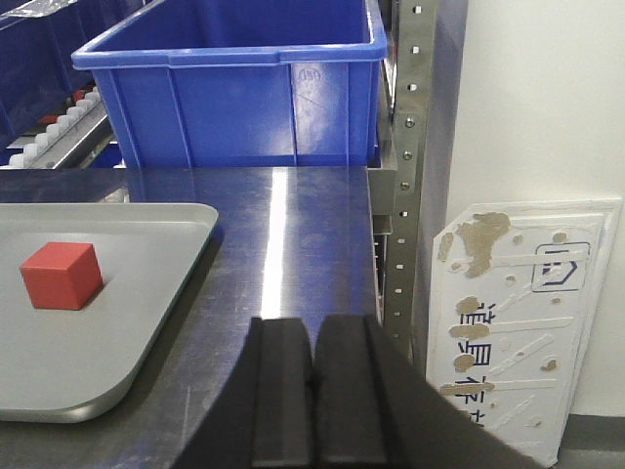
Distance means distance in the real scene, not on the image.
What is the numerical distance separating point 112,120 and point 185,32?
311 millimetres

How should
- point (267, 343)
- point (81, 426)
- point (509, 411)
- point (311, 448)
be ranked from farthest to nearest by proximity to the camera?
point (509, 411) → point (81, 426) → point (267, 343) → point (311, 448)

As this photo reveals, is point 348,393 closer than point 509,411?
Yes

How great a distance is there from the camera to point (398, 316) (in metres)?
0.918

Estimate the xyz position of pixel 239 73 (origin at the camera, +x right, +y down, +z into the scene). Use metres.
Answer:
(-0.080, -0.161, 0.537)

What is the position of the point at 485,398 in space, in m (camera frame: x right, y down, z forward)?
(0.364, 0.376, 1.025)

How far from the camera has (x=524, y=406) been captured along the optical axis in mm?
1094

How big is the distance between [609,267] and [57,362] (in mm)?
898

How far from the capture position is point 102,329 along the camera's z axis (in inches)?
13.04

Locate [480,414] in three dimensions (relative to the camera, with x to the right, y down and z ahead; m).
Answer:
(0.379, 0.441, 1.100)

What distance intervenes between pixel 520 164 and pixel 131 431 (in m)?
0.710

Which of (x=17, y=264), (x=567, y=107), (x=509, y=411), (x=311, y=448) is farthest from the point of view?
(x=509, y=411)

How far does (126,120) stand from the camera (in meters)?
0.569

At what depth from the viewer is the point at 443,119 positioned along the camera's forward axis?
31.70 inches

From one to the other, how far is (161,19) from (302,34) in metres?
0.247

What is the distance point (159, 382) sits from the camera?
0.289m

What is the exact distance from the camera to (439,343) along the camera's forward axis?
96.6cm

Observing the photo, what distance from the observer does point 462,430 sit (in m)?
0.073

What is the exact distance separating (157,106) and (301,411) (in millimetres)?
537

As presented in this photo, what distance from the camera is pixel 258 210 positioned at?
50.6cm

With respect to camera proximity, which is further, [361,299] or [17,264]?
[17,264]

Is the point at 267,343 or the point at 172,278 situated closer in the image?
the point at 267,343

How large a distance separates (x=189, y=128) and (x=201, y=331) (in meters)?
0.314
